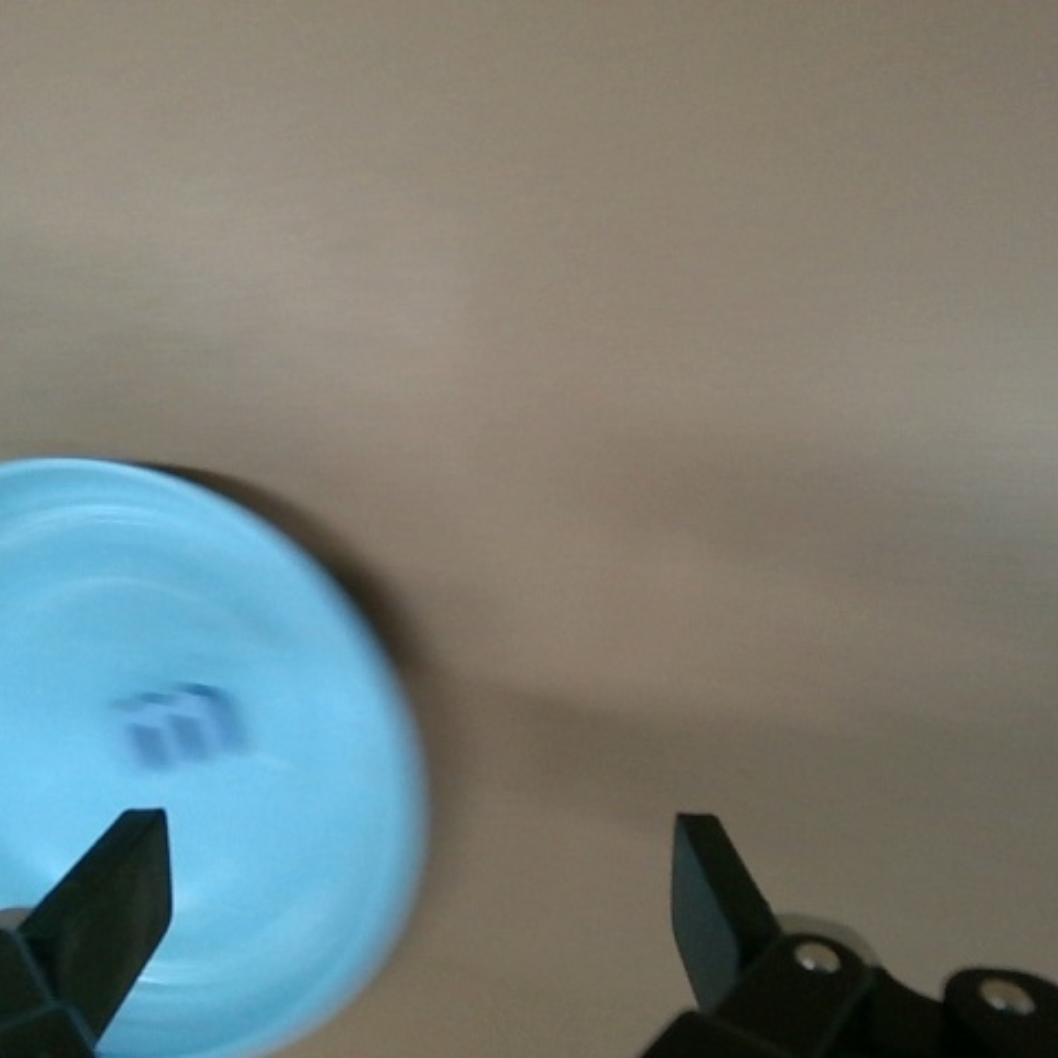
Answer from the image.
Find the depth of the dark blue letter seen at (184,724). Reply in plain English. The z-distance from the camera to the dark blue letter seen at (184,724) is 27.1 cm.
From this photo, how wide is the dark blue letter seen at (184,724)? Reply in plain English. Side to side, the width of the dark blue letter seen at (184,724) is about 2.4 cm.
wondering how long the dark blue letter seen at (184,724) is
Reply in plain English. In the real world, the longest dimension of the dark blue letter seen at (184,724) is about 3.8 cm.
